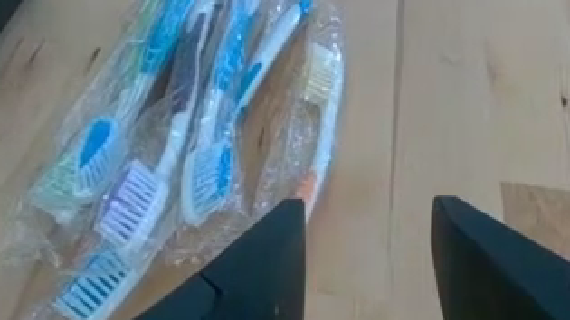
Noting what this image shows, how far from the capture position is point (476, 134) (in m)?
0.24

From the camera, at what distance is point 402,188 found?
0.23m

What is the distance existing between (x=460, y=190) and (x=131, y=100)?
5.19 inches

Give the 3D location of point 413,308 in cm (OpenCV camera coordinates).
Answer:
(4.3, 4.9, 19.9)

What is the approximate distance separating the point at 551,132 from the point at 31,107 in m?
0.22

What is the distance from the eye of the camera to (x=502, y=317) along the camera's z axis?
76 millimetres

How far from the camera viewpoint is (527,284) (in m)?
0.07

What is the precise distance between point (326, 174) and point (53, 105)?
0.389 feet

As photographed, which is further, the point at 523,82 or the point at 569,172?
the point at 523,82

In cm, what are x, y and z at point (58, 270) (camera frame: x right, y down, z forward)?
(-7.6, 3.7, 20.6)

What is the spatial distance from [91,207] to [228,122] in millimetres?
60

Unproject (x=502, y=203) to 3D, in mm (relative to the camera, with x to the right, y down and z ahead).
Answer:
(84, 17, 224)

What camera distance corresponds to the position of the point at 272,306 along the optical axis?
0.227 ft

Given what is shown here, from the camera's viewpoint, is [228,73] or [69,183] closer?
[69,183]

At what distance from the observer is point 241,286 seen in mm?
71

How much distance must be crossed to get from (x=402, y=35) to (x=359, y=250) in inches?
4.73

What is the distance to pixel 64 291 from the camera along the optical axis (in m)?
0.18

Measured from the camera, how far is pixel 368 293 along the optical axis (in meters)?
0.20

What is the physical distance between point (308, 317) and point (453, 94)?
0.12 m

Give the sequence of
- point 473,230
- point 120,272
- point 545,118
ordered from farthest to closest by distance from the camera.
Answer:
point 545,118 > point 120,272 > point 473,230

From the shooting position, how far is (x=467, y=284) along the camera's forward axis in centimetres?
8.7

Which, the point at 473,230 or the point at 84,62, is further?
the point at 84,62

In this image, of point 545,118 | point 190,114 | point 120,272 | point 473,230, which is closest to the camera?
point 473,230
